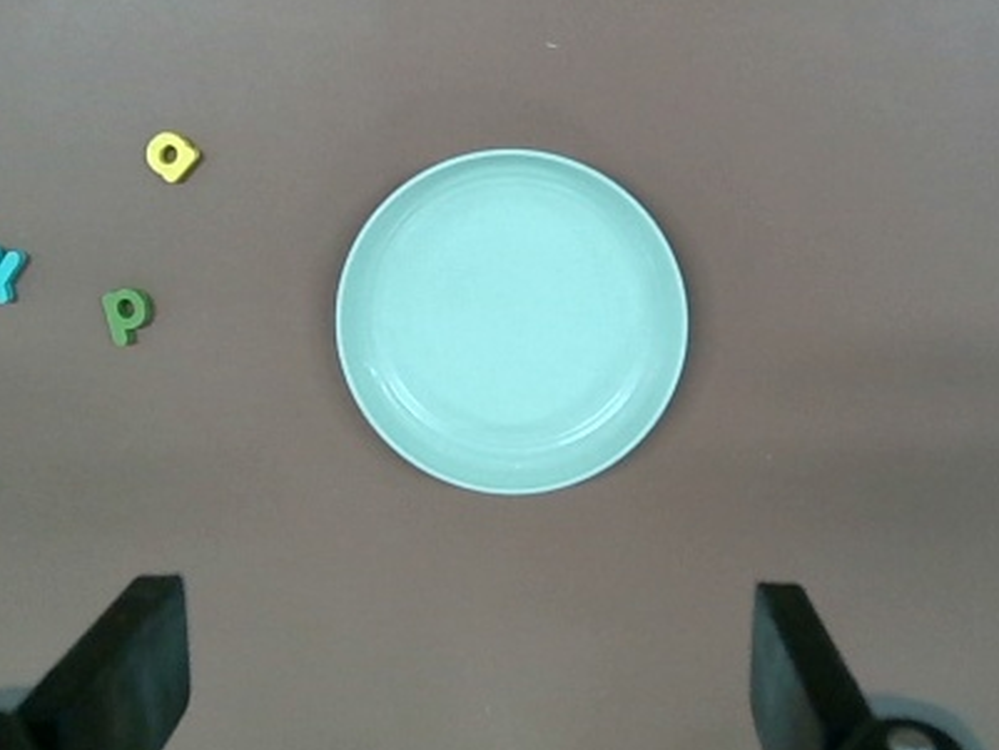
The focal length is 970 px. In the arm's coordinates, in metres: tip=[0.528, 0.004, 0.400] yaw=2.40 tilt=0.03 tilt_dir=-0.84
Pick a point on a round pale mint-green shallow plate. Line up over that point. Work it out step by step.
Round pale mint-green shallow plate: at (511, 297)
Spot straight below the gripper: (536, 278)
Offset right in the picture ≈ -0.015 m
Offset up in the picture ≈ -0.012 m
Picture right, in the arm's axes = (cos(yaw), sin(yaw)) = (cos(2.40), sin(2.40)) = (-0.737, 0.675)
Picture up, in the arm's axes = (-sin(yaw), cos(yaw)) = (-0.675, -0.737)
Move = offset right × picture right + offset up × picture up = -0.015 × (-0.737, 0.675) + (-0.012) × (-0.675, -0.737) = (0.019, -0.001) m
Goal = tip + move = (0.528, 0.004) + (0.019, -0.001) = (0.547, 0.003) m
Length of the move = √(0.019² + (-0.001)²) = 0.019 m
Lined up before the move (within 0.02 m)? 0.019 < 0.02, so yes
